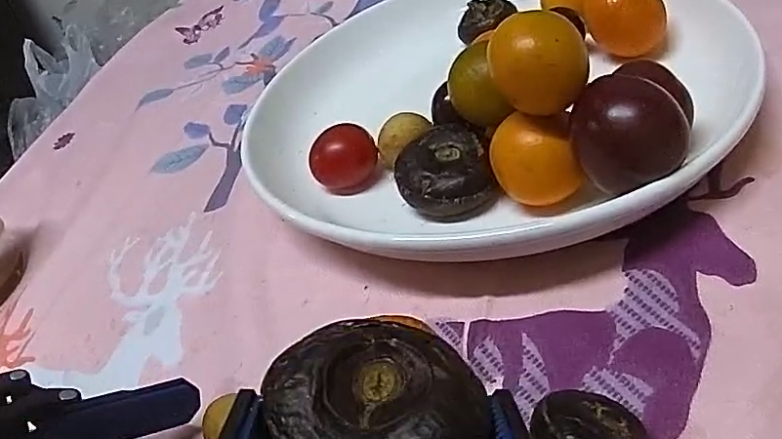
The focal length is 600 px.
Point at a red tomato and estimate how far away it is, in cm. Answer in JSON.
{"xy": [343, 159], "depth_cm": 26.6}
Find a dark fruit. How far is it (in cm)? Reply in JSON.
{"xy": [375, 410], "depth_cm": 11.1}
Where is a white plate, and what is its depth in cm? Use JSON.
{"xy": [375, 66], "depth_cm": 35.9}
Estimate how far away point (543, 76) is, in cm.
19.2
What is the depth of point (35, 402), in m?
0.183
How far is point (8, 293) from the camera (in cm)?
36.9
